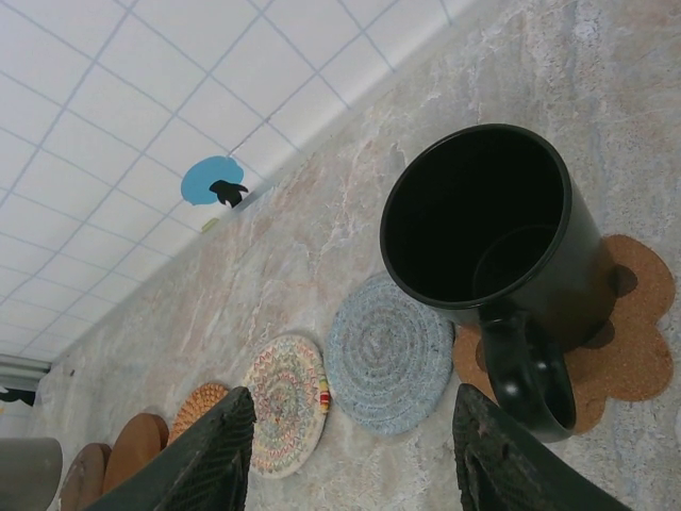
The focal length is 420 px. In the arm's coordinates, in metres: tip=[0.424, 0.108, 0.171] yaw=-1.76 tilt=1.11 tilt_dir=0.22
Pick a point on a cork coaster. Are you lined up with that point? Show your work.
Cork coaster: pixel (628, 341)
Going straight down, the gripper lands at: (555, 448)
Offset right in the picture: about 0.044 m
Offset up in the picture: about 0.044 m
Picture right, in the arm's axes = (cos(yaw), sin(yaw)) = (cos(-1.76), sin(-1.76)) = (-0.188, -0.982)
Picture up, in the arm's axes = (-sin(yaw), cos(yaw)) = (0.982, -0.188)
Move = offset right * picture right + offset up * picture up = 0.044 * (-0.188, -0.982) + 0.044 * (0.982, -0.188) = (0.035, -0.051) m
Goal = tip + move = (0.424, 0.108) + (0.035, -0.051) = (0.459, 0.057) m
Distance to move = sqrt(0.035^2 + (-0.051)^2) = 0.062 m
Lined up (within 0.02 m)? 0.062 >= 0.02, so no
